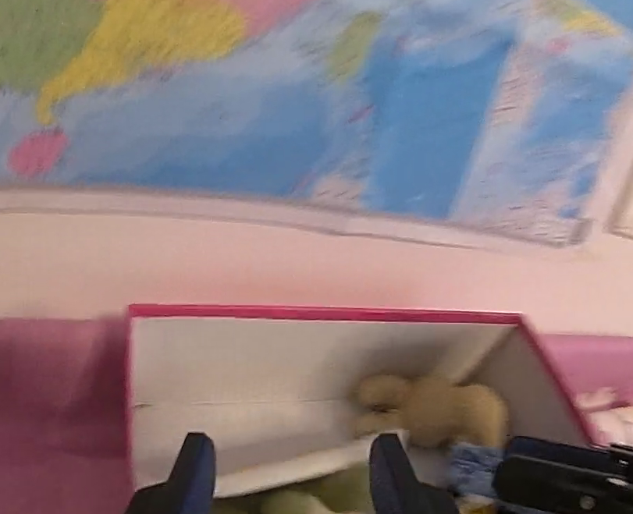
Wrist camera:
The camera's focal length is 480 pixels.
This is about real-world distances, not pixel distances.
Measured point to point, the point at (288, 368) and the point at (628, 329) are 432 mm apart.
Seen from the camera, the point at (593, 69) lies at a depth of 291 mm.
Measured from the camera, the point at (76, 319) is 295 mm away.
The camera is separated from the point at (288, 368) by 310 mm.
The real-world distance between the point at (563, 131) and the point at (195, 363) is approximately 305 mm.
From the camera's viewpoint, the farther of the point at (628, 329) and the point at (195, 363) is the point at (628, 329).
